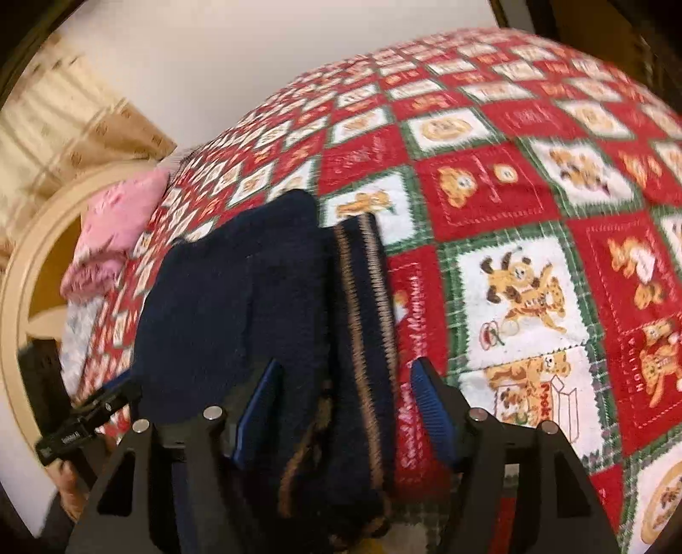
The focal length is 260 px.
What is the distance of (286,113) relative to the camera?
1.774 ft

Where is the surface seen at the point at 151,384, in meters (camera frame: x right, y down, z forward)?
(-0.158, 0.075, 0.162)

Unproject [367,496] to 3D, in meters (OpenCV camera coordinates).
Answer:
(0.011, 0.094, 0.095)

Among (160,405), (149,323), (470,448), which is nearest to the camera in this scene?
(470,448)

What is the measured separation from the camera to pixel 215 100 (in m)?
1.192

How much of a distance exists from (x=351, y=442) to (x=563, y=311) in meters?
0.131

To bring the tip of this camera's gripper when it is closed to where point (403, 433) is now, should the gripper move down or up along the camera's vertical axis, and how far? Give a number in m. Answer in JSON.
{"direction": "down", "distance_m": 0.035}

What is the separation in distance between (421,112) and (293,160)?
188 millimetres

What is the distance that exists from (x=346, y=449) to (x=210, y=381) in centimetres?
9.4

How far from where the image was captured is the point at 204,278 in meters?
0.193

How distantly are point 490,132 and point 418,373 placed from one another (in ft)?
0.729

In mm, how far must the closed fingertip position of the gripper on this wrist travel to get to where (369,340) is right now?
20

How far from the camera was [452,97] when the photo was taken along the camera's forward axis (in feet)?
0.786

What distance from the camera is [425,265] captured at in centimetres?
15.7

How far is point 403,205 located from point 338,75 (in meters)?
0.747

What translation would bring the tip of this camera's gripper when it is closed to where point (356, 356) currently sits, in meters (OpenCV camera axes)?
(0.006, -0.003, 0.007)

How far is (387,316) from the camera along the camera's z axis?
0.147 meters

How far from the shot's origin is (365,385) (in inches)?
4.97

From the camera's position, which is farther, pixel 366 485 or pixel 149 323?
pixel 149 323

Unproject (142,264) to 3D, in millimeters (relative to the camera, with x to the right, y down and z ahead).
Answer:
(-503, -72, 512)

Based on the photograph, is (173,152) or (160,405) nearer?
(160,405)

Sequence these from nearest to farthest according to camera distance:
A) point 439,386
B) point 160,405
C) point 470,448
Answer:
point 470,448 → point 439,386 → point 160,405

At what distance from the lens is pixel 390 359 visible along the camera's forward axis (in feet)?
0.437

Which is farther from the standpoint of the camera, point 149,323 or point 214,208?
point 214,208

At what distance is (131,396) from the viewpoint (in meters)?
0.150

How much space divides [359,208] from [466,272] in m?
0.104

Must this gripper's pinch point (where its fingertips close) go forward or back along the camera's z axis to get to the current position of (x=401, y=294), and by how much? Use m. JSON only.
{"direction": "forward", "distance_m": 0.028}
